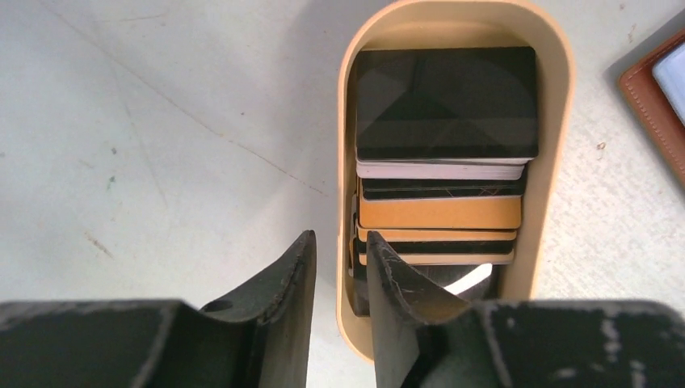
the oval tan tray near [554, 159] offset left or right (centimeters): right: 9.7
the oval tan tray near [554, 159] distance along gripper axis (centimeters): 3.0
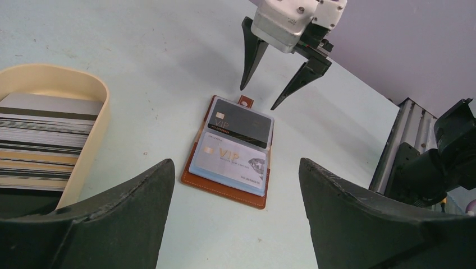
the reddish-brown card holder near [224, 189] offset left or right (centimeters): left: 1.5
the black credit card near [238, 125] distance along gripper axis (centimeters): 14.4
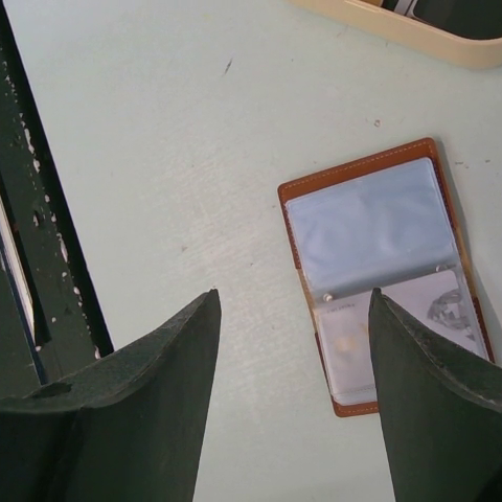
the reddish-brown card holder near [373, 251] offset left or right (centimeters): right: 4.9
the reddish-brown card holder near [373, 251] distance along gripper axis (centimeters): 9.5
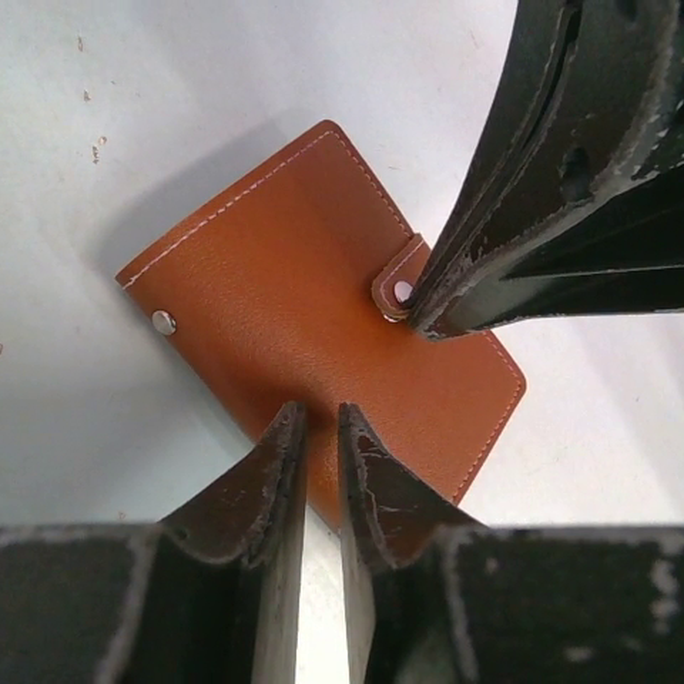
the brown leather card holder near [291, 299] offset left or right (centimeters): left: 0.8
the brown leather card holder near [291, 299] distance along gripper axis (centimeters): 2.7
